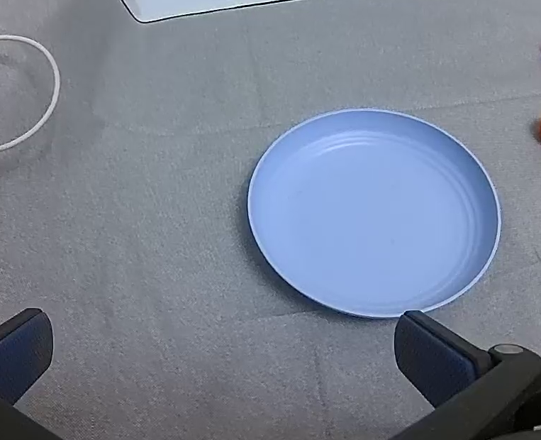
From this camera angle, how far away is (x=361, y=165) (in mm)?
439

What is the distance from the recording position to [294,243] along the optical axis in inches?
15.67

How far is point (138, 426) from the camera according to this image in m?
0.324

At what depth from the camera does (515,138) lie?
1.505 ft

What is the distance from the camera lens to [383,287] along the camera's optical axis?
376 mm

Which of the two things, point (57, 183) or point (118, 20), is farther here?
point (118, 20)

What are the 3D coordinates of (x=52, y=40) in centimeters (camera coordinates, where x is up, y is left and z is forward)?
(14.8, 18.0, 39.2)

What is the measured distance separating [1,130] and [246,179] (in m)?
0.202

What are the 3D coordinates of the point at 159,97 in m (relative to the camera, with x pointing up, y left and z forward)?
(0.119, 0.107, 0.497)

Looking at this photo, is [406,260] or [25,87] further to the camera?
[406,260]

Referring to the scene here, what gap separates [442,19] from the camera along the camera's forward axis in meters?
0.563

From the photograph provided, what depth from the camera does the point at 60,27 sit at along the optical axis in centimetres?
40.9

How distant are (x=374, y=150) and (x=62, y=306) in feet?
0.930

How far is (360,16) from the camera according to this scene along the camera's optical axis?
1.868 ft

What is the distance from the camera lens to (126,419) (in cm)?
32.2

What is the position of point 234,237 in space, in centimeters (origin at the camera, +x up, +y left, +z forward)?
(-1.3, 2.8, 40.5)

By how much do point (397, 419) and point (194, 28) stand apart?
462 millimetres

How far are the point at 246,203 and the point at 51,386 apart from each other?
0.216 meters

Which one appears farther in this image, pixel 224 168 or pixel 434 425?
pixel 224 168

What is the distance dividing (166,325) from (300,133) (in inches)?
7.64

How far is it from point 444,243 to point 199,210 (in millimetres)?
195

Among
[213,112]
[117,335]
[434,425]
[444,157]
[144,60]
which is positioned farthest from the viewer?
[144,60]

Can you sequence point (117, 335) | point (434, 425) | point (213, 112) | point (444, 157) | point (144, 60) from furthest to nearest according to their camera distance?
point (144, 60), point (213, 112), point (444, 157), point (117, 335), point (434, 425)
